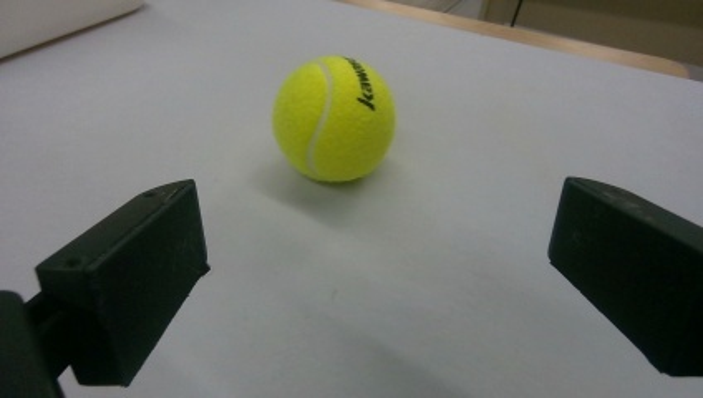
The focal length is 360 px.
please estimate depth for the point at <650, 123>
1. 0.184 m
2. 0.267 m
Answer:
2
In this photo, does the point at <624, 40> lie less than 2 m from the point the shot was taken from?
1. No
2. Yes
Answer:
2
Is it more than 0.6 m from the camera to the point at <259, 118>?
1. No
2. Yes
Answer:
1
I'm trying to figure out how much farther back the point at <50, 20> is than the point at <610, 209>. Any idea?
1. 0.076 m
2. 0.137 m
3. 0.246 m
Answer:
3
